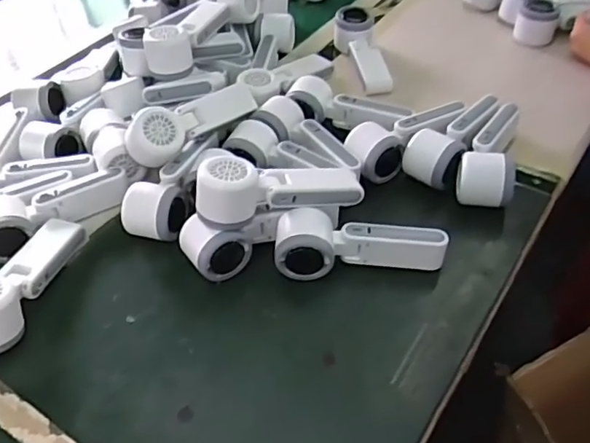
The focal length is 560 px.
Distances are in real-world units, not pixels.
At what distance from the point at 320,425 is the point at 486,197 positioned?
302 millimetres

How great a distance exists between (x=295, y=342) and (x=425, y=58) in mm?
534

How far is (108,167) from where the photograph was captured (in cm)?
65.0

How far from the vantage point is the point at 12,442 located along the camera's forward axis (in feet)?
1.525

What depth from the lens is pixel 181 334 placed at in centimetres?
53.0

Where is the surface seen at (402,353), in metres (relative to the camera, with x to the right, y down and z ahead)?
(0.097, 0.119, 0.509)

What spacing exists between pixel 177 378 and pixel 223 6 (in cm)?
53.6

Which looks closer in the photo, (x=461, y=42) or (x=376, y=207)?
(x=376, y=207)

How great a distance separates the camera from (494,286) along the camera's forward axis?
552 millimetres

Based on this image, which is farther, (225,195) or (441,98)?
(441,98)

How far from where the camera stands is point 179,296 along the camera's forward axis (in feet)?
1.850

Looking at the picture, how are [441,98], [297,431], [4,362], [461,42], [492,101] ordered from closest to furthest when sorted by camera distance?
1. [297,431]
2. [4,362]
3. [492,101]
4. [441,98]
5. [461,42]

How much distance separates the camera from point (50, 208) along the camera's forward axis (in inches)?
24.23

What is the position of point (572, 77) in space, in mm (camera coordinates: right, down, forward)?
(386, -200, 783)

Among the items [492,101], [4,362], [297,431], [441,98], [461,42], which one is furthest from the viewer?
[461,42]

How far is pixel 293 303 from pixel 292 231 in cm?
7.1

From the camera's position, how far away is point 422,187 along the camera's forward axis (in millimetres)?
672

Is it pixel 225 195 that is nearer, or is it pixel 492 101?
pixel 225 195

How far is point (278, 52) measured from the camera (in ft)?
2.841

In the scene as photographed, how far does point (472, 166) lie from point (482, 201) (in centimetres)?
4.0

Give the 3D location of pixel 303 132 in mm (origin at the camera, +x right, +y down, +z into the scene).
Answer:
(10, -108, 678)

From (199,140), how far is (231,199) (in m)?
0.153

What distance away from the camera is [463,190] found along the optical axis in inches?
24.05
